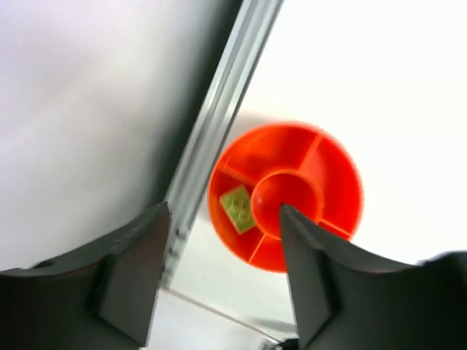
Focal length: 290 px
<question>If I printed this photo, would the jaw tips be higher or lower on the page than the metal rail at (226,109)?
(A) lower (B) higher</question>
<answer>A</answer>
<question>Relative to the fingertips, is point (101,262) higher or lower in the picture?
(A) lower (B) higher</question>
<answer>A</answer>
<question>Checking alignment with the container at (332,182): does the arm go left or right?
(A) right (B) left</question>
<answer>A</answer>
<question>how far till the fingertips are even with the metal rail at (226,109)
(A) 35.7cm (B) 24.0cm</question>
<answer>B</answer>
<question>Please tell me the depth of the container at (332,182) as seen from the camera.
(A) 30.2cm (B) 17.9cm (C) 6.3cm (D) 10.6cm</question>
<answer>A</answer>
